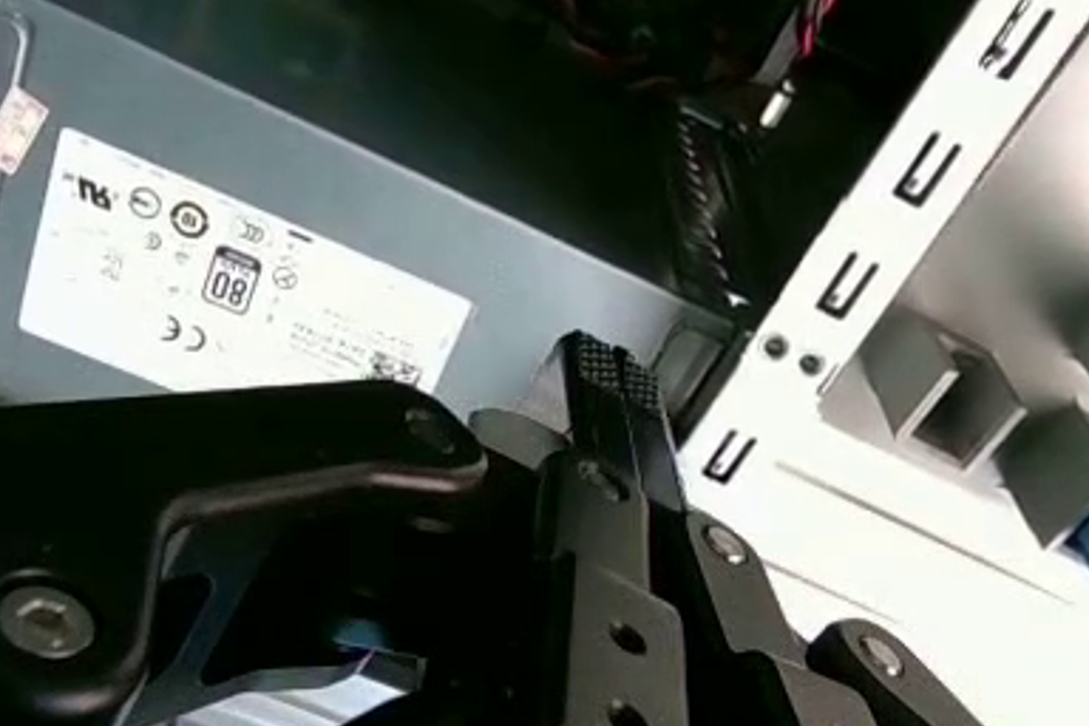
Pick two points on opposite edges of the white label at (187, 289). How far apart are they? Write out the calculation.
Physical span ≈ 7.7 cm
Edges: (40, 227), (429, 391)
Span in the image = √((429 − 40)² + (391 − 227)²) = 422 px
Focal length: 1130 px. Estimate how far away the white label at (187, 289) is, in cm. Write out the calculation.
Depth = focal length × physical span ÷ span in the image = 1130 × 7.7 ÷ 422 = 20.6 cm
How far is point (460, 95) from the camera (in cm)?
24.4
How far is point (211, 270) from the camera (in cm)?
20.6
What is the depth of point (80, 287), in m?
0.209
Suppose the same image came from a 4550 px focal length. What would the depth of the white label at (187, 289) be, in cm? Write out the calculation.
Depth = focal length × physical span ÷ span in the image = 4550 × 7.7 ÷ 422 = 83.0 cm
